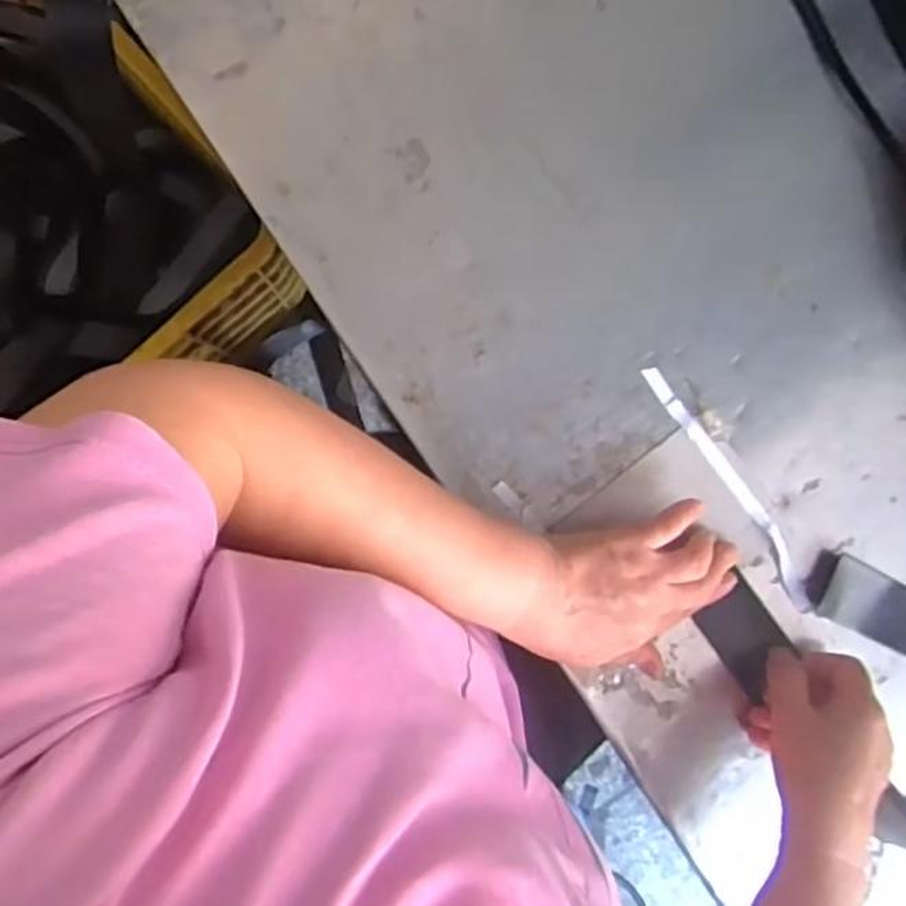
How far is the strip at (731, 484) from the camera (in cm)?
47.9
